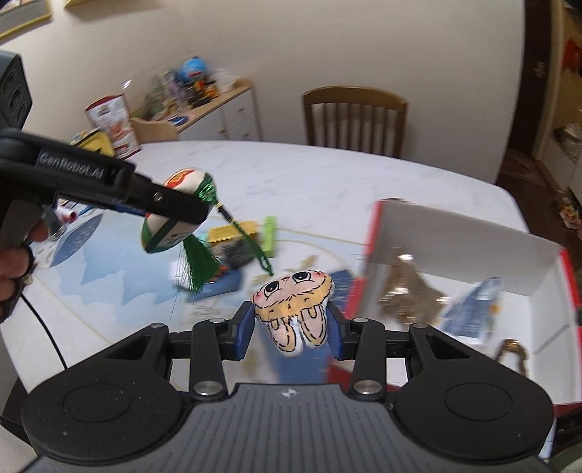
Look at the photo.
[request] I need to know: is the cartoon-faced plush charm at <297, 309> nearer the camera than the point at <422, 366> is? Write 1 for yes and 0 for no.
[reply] 0
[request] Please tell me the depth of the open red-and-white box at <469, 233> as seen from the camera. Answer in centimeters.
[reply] about 29 centimeters
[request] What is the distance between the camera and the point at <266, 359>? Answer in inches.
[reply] about 12 inches
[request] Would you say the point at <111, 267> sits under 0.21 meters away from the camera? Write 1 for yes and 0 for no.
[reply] 0
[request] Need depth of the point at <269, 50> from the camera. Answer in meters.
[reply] about 1.05 meters
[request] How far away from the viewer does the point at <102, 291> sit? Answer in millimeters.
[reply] about 393 millimeters
